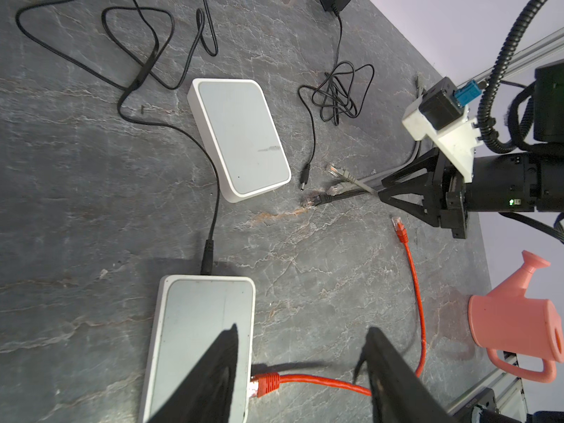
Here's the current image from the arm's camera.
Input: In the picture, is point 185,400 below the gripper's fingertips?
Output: yes
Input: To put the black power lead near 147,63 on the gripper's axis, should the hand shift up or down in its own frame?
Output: up
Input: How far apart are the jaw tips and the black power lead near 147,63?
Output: 23.4 cm
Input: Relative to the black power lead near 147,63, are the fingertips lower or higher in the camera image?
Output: lower
